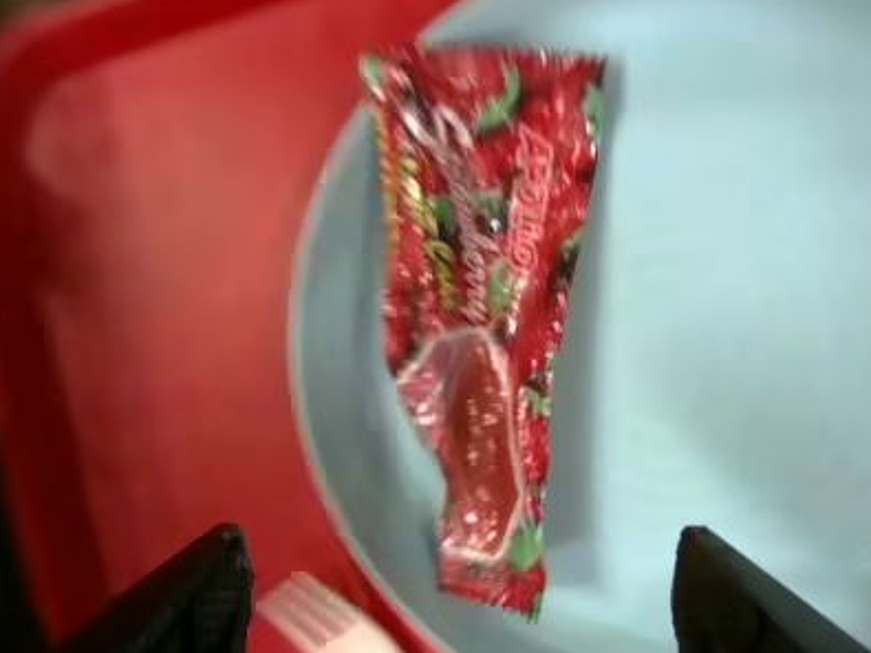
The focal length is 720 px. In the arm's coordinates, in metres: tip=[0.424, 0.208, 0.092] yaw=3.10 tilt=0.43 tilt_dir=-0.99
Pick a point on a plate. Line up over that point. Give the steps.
Plate: pixel (821, 279)
Where the gripper would land: (548, 414)
Offset right in the image ≈ 0.061 m
Offset up in the image ≈ 0.034 m
Image right, in the arm's axes = (cos(yaw), sin(yaw)) = (cos(3.10), sin(3.10)) = (-0.999, 0.042)
Image up, in the arm's axes = (-sin(yaw), cos(yaw)) = (-0.042, -0.999)
Move = offset right × image right + offset up × image up = 0.061 × (-0.999, 0.042) + 0.034 × (-0.042, -0.999) = (-0.062, -0.031) m
Target = tip + move = (0.424, 0.208) + (-0.062, -0.031) = (0.362, 0.177) m
Length of the move = √((-0.062)² + (-0.031)²) = 0.069 m
Lined up before the move (within 0.02 m)? 0.069 ≥ 0.02, so no
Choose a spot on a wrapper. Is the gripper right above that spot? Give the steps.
Wrapper: pixel (479, 320)
Where the gripper would land: (548, 414)
Offset right in the image ≈ -0.017 m
Offset up in the image ≈ 0.022 m
Image right, in the arm's axes = (cos(yaw), sin(yaw)) = (cos(3.10), sin(3.10)) = (-0.999, 0.042)
Image up, in the arm's axes = (-sin(yaw), cos(yaw)) = (-0.042, -0.999)
Move = offset right × image right + offset up × image up = -0.017 × (-0.999, 0.042) + 0.022 × (-0.042, -0.999) = (0.016, -0.023) m
Target = tip + move = (0.424, 0.208) + (0.016, -0.023) = (0.440, 0.185) m
Length of the move = √(0.016² + (-0.023)²) = 0.028 m
Lined up (within 0.02 m)? 0.028 ≥ 0.02, so no
